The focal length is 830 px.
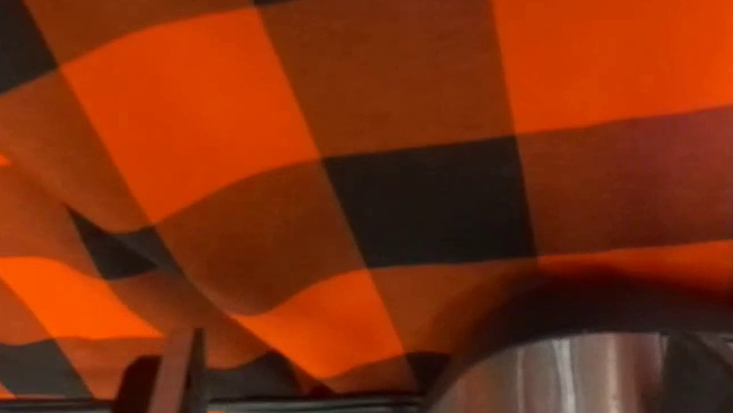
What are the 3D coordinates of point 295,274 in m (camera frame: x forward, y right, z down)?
(0.201, -0.017, 0.017)

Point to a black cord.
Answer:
[0,409]

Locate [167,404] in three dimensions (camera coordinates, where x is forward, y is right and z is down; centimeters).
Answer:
(12.5, -3.1, 3.1)

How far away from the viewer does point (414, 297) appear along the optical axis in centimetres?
20.8

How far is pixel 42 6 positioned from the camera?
14.8cm

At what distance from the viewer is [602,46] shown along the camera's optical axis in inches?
5.78

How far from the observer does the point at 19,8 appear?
14.7cm

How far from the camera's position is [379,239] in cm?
19.2

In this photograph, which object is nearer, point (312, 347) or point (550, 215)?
point (550, 215)

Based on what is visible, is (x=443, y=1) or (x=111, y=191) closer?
(x=443, y=1)

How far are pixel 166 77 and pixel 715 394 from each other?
0.114 meters

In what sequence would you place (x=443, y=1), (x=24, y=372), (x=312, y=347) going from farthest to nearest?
(x=24, y=372) → (x=312, y=347) → (x=443, y=1)

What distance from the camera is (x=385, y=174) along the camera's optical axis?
175 mm

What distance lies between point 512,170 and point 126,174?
80 millimetres

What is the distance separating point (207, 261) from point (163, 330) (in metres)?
0.054

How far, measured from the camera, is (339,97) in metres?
0.161

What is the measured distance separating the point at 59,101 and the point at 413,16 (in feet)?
0.230

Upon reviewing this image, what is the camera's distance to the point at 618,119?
15.9 cm
